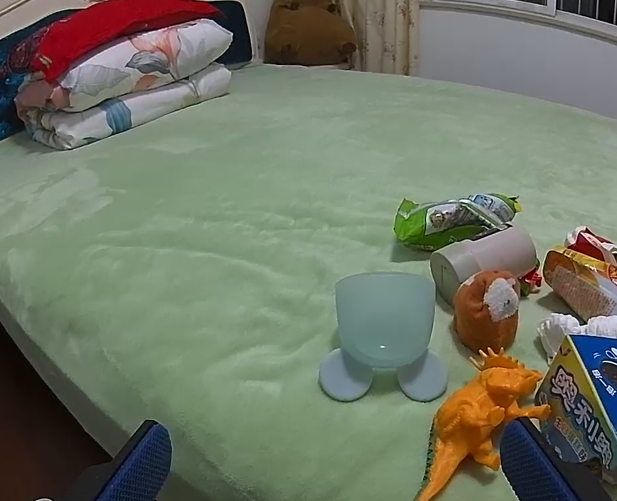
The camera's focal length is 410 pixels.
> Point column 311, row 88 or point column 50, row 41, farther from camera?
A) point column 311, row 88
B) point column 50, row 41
A)
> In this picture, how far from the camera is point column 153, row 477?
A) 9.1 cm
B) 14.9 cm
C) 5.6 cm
A)
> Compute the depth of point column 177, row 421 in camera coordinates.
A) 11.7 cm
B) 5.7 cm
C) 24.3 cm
C)
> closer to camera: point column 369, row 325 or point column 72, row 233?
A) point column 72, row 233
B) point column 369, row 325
B)
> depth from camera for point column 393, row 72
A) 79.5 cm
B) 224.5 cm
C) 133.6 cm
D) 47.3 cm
B)
